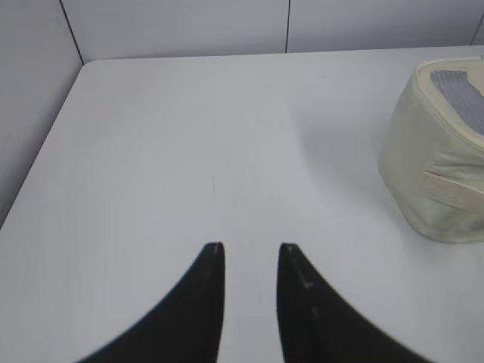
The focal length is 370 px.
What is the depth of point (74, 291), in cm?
39.3
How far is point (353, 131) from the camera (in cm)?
56.5
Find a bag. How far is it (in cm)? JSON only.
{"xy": [439, 162], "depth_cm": 35.0}
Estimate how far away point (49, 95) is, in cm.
60.8
